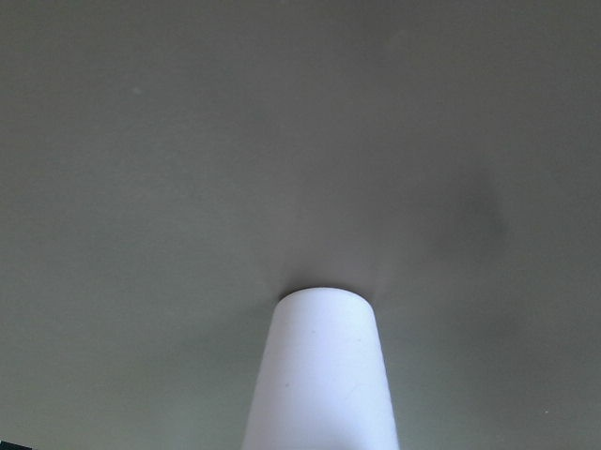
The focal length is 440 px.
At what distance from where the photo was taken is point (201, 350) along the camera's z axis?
1.104ft

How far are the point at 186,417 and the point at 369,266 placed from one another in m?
0.36

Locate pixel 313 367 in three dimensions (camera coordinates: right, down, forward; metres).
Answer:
(0.006, 0.065, 0.202)

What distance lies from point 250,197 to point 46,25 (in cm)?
9.7

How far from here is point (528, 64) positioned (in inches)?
5.52

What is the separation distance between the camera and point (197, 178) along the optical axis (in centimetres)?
19.0

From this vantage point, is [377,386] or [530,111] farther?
[377,386]

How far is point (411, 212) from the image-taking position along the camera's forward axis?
0.20 metres

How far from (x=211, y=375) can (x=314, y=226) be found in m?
0.23

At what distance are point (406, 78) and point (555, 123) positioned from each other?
59 mm

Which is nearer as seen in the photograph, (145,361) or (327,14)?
(327,14)

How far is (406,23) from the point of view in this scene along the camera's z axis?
133mm

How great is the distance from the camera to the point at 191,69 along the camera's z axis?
149mm

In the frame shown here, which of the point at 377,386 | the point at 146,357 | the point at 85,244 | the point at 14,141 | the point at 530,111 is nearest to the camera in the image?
the point at 530,111

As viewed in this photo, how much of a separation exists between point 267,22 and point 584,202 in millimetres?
152

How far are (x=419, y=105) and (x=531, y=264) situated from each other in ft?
0.40

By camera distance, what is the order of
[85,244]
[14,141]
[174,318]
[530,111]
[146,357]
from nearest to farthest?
[530,111], [14,141], [85,244], [174,318], [146,357]

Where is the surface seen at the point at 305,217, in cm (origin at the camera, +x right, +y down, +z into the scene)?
(0.2, -0.5, 20.6)

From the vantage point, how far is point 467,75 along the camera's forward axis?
0.475 ft

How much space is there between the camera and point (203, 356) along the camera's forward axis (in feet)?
1.14

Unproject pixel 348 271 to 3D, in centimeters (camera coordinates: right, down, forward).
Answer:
(2.6, 2.4, 23.9)

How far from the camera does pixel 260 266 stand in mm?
241

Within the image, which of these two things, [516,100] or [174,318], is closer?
[516,100]
